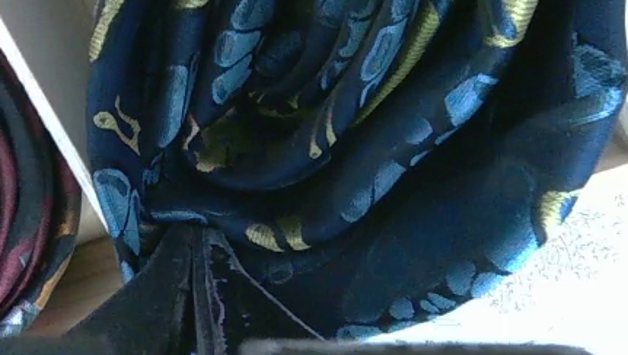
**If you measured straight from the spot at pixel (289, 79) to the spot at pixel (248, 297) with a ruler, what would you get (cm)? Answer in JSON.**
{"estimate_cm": 5.6}

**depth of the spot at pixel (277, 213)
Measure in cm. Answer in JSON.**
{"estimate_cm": 13.2}

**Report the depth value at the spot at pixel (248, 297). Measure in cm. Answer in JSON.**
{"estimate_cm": 9.5}

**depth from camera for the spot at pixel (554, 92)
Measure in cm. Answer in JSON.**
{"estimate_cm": 11.2}

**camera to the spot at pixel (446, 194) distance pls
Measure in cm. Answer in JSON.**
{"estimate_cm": 12.6}

